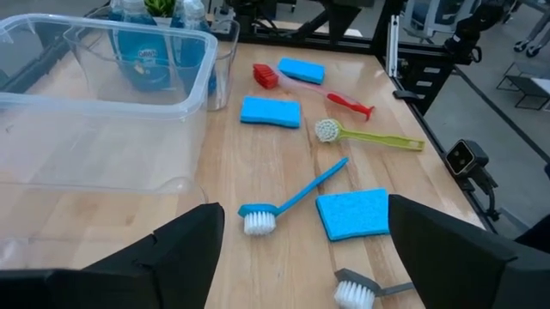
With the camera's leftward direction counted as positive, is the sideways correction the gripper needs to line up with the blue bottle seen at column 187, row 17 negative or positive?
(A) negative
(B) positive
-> B
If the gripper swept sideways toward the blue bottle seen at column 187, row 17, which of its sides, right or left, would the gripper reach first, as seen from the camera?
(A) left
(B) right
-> B
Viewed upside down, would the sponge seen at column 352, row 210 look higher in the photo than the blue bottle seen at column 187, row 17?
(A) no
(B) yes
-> B
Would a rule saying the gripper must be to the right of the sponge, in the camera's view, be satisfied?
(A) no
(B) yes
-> A
